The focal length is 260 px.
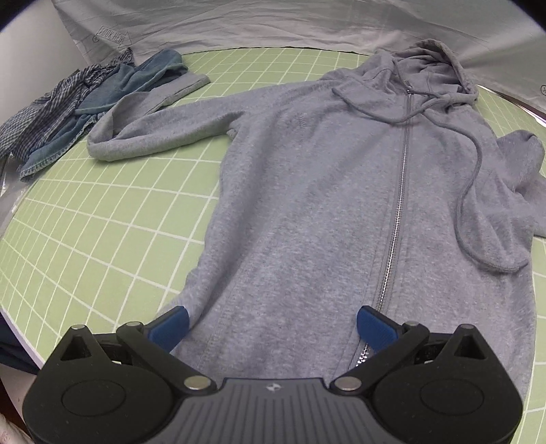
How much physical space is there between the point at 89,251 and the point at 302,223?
225 millimetres

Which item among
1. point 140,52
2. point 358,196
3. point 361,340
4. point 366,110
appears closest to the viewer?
point 361,340

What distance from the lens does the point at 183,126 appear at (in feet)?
0.934

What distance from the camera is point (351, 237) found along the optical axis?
184 mm

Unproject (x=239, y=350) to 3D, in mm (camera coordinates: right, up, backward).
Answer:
(-21, -65, -156)

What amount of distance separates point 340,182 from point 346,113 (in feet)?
0.340

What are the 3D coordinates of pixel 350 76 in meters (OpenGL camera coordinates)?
(0.111, 0.242, -0.285)

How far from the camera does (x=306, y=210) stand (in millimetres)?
200

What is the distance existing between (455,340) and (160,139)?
0.330 metres

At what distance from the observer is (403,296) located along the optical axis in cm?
16.0

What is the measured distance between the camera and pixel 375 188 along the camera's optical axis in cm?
20.1

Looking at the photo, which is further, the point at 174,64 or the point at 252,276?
the point at 174,64

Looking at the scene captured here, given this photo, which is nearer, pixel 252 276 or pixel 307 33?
pixel 252 276

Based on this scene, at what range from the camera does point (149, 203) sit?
0.795 feet

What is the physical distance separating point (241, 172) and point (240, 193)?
0.023 metres

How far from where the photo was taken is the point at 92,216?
0.818 feet

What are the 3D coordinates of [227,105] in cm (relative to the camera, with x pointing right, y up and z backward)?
(-5.7, 18.6, -28.8)

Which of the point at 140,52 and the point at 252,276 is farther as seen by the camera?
the point at 140,52

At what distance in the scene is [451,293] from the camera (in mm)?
153

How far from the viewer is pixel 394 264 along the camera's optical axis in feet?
0.561

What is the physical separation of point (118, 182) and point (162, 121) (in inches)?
4.13

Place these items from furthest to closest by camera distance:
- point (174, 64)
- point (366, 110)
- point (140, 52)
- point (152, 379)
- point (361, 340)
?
point (140, 52) > point (174, 64) > point (366, 110) > point (361, 340) > point (152, 379)

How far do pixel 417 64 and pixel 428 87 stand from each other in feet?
0.298
